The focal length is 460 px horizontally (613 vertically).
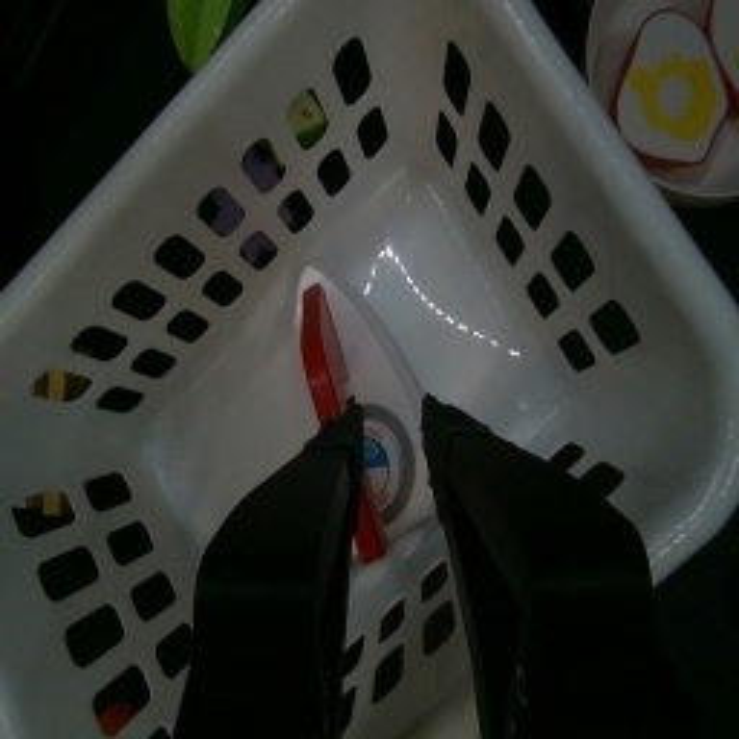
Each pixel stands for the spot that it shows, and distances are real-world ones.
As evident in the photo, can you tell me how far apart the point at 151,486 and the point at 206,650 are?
25.0cm

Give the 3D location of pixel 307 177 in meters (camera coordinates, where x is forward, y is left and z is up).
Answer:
(0.234, 0.033, 0.073)

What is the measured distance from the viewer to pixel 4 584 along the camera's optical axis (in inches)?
8.09

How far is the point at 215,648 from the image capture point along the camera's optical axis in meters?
0.070

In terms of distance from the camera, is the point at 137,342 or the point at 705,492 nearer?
the point at 705,492

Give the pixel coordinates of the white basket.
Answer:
(549, 275)

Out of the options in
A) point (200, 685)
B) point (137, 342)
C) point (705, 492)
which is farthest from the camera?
point (137, 342)

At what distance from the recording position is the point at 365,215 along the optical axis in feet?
0.913

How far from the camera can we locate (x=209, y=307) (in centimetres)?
25.7

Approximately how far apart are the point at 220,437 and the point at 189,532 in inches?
1.98

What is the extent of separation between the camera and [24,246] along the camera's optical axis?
1.077 ft

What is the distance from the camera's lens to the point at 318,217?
267 millimetres

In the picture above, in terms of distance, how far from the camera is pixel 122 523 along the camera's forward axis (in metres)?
0.262

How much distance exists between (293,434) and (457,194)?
5.65 inches

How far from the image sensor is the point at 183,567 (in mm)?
276

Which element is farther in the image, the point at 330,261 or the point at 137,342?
the point at 330,261

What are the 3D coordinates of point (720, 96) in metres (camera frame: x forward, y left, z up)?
(0.244, -0.189, 0.110)

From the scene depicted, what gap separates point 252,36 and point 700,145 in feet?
0.775
